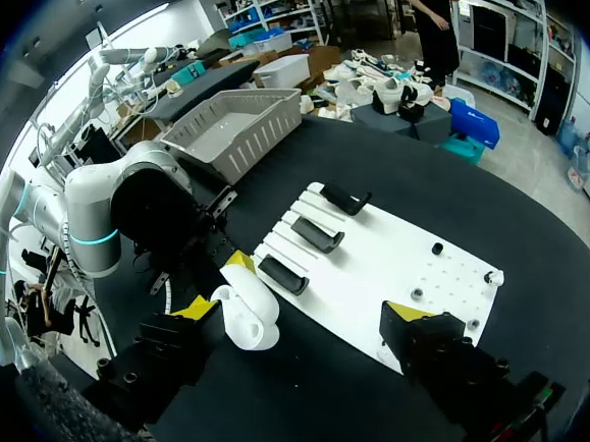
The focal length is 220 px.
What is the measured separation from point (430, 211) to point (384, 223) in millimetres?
73

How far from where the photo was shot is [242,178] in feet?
1.285

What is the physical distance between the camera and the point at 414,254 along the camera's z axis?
21.9cm

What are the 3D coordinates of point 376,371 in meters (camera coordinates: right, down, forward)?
(0.083, 0.156, 0.171)

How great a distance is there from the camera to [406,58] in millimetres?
2370

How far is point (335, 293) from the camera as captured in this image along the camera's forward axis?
0.224 metres

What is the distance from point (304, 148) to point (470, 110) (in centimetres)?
115.1

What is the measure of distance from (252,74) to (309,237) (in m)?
1.387

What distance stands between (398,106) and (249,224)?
587 millimetres

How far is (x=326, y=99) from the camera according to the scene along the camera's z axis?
933mm

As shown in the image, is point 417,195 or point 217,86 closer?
point 417,195

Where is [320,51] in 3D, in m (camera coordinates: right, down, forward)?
(0.243, -1.761, 1.704)

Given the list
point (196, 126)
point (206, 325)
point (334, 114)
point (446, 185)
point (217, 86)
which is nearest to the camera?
point (206, 325)

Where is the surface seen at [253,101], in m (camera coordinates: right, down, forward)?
(-0.113, -0.317, 0.499)

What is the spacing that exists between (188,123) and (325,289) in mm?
592

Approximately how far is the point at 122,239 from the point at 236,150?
0.396 metres

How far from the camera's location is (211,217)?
0.185m

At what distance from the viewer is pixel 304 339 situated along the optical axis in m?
0.213

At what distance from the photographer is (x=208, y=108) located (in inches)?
21.86

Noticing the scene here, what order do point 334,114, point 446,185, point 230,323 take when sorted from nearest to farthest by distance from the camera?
point 230,323 < point 446,185 < point 334,114

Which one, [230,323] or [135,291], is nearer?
[230,323]

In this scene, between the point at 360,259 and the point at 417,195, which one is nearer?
the point at 360,259

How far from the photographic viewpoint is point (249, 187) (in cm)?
37.1
